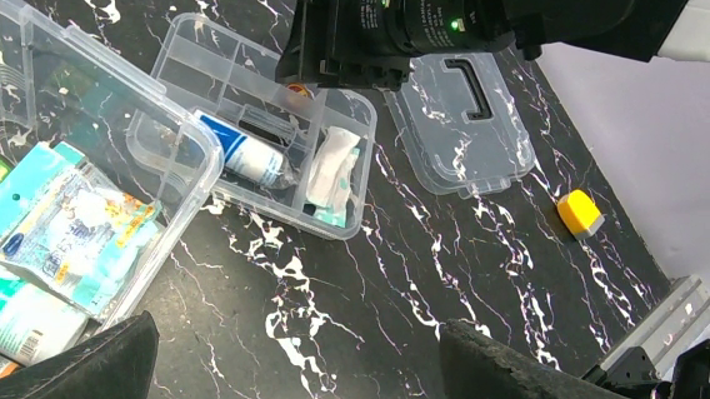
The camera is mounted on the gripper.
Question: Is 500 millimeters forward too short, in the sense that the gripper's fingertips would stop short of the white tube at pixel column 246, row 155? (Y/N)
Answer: N

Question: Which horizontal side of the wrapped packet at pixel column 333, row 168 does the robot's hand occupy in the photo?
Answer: Left

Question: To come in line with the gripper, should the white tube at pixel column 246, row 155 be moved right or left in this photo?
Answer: Right

